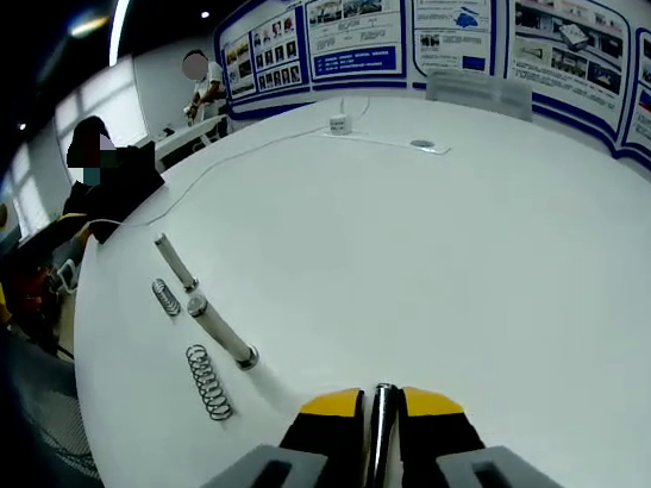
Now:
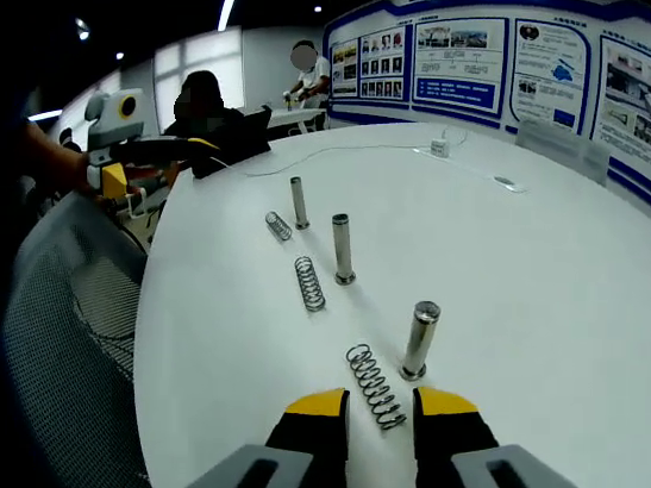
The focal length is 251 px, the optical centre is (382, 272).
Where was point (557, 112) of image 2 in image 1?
[465, 59]
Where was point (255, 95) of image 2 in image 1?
[156, 120]
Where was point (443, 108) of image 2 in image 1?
[344, 81]
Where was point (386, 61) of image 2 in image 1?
[279, 48]
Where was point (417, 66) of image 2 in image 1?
[311, 45]
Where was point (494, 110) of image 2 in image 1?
[398, 70]
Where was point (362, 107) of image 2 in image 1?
[262, 101]
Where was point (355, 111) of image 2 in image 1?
[256, 107]
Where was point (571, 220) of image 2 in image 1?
[513, 173]
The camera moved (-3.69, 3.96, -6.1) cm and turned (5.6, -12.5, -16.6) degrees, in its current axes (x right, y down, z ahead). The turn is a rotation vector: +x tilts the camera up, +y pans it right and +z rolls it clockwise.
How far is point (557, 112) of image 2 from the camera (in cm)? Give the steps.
Same point in image 1: (465, 59)
Lens distortion: too large to triangulate
Depth by eye ≈ 129.6 cm
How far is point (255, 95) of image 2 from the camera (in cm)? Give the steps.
Same point in image 1: (156, 120)
Lens distortion: too large to triangulate
Depth by eye ≈ 314.0 cm
